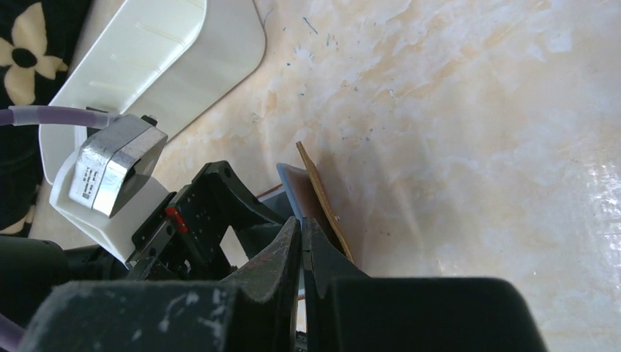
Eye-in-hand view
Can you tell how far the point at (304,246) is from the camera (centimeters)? Roughly 10.8 centimeters.
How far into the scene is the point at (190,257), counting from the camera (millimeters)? Close to 214 millimeters.
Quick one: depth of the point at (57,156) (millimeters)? 420 millimeters from the camera.
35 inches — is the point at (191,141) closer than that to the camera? yep
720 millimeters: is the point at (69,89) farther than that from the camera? nope
